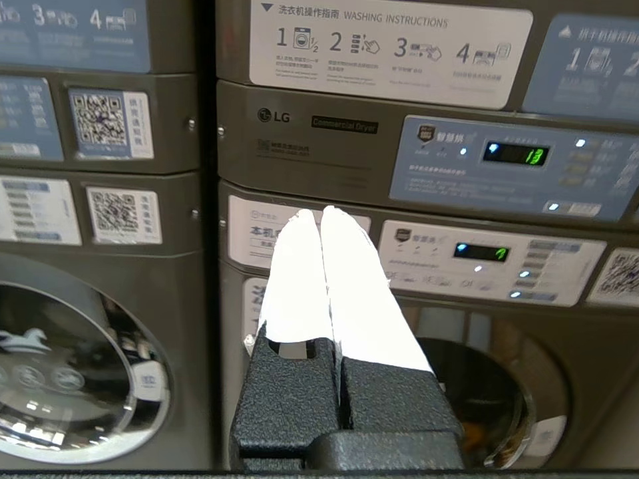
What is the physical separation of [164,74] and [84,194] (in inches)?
8.22

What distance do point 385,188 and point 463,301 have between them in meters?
0.213

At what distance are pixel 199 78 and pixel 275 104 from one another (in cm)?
12.0

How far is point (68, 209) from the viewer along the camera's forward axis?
0.596 m

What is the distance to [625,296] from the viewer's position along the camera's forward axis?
25.35 inches

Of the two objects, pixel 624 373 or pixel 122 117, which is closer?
pixel 122 117

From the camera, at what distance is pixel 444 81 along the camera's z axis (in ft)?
1.575

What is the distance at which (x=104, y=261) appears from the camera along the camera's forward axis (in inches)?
25.51

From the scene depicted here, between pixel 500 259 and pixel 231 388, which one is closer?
pixel 500 259

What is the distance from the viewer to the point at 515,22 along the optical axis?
450mm

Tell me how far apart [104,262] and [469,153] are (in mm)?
540

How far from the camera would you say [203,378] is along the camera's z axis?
82.6 cm

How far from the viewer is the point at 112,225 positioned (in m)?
0.617

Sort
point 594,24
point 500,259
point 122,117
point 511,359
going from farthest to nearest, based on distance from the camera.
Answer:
point 511,359 → point 500,259 → point 122,117 → point 594,24

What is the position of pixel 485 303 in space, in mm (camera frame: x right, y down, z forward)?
(233, 90, 635)

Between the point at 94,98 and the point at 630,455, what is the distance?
103.6 cm

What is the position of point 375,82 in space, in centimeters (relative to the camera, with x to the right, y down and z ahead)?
(6.1, -17.3, 48.5)

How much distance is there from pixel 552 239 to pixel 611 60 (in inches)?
8.52

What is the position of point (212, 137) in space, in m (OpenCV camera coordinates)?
(-0.151, -0.144, 0.603)

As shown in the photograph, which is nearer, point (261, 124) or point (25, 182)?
point (261, 124)

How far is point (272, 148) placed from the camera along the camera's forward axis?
53.5 centimetres

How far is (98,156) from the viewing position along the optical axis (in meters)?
0.561

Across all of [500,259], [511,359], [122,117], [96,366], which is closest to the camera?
[122,117]
